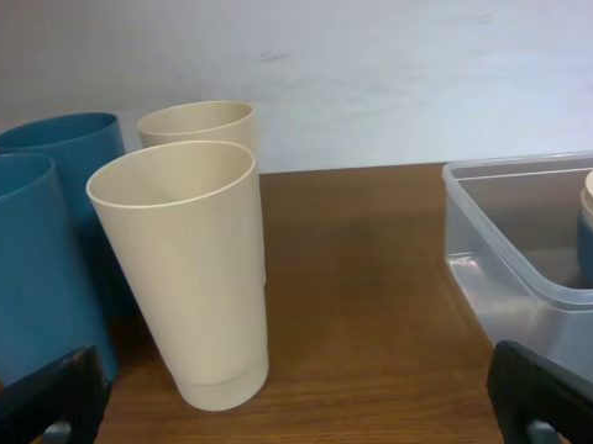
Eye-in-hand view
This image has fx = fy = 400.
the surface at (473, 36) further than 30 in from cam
nope

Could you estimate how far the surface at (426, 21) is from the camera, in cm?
Maybe 52.7 cm.

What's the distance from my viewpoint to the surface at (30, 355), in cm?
The depth is 24.7 cm.

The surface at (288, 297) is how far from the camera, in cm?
Around 37.4 cm.

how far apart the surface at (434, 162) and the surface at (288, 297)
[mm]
That's roughly 376 mm.

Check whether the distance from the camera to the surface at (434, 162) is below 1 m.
yep

